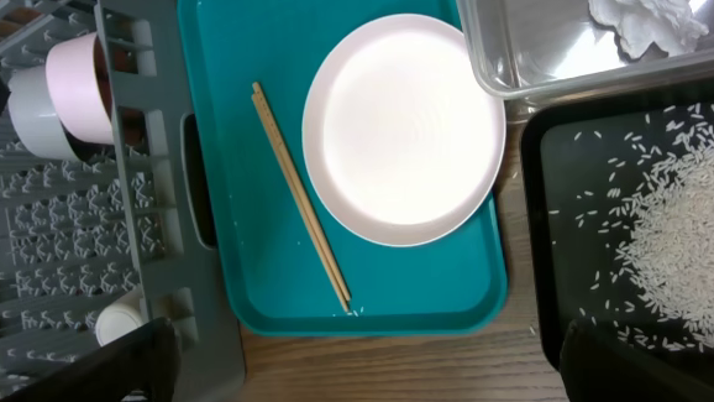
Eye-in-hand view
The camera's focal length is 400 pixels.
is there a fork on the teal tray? No, there's no fork on the teal tray.
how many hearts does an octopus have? Three hearts
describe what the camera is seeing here A top-down view of a wooden surface with a teal tray holding a round white dish and chopsticks, a grey rack with cups on the left, and a black tray of white grains and a clear container on the right.
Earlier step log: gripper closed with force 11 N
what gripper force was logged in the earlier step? 11 N
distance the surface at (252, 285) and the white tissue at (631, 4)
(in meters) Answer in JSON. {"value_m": 0.414}
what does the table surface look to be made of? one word Wood
